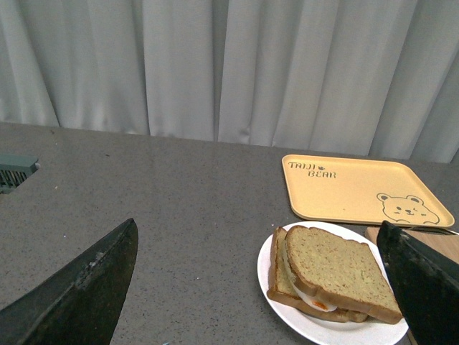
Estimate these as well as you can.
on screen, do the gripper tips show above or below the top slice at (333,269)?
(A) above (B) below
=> A
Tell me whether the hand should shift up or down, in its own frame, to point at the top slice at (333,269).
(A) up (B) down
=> B
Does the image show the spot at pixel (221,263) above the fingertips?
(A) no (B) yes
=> A
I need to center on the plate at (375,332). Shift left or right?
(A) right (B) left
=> A
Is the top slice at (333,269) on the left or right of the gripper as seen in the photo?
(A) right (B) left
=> A
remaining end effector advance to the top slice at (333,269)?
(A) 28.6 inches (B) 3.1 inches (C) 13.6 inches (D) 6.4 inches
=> D
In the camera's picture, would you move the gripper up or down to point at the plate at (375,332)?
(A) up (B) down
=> B
